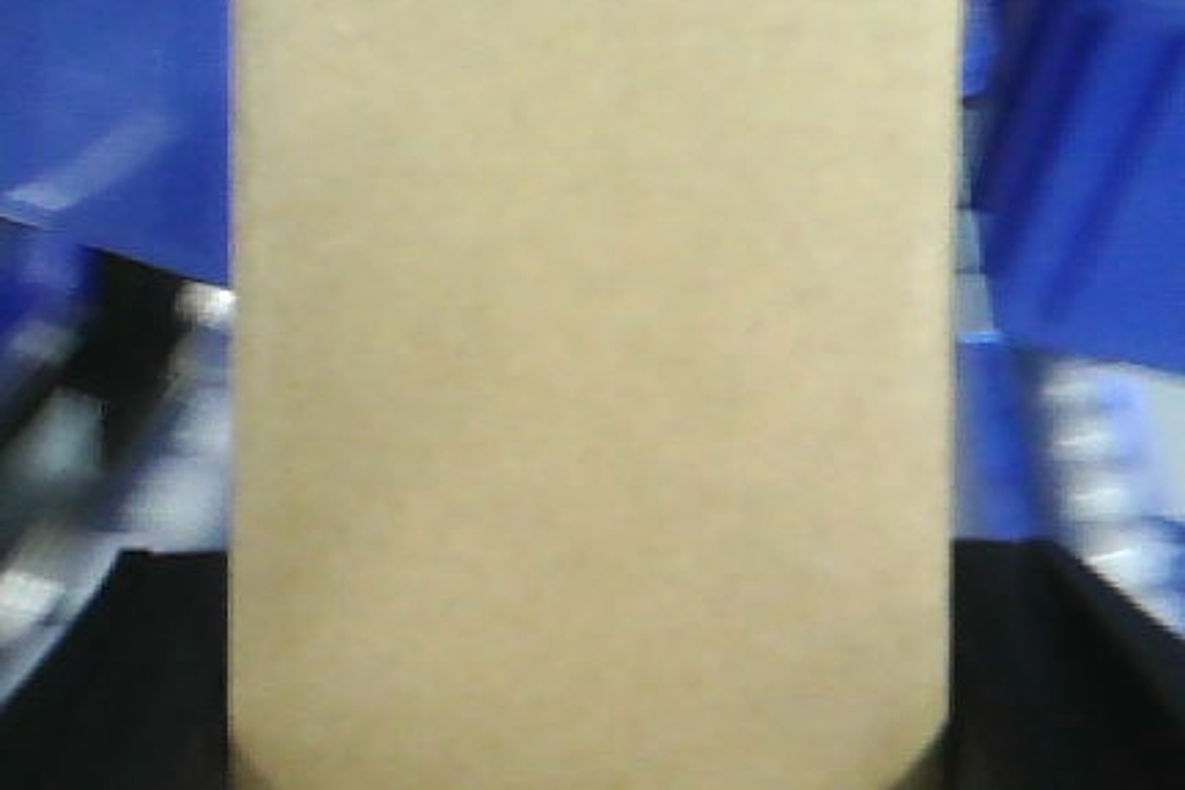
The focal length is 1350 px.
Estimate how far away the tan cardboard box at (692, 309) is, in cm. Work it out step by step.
Real size: about 4.8 cm
Edge pixels: (240, 309), (950, 309)
Size in the image = 950 - 240 = 710 px
Distance from the camera = focal length * real size / size in the image = 1350 * 4.8 / 710 = 9.1 cm
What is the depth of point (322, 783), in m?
0.091
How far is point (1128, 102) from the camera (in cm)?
56.2
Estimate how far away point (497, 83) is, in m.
0.091
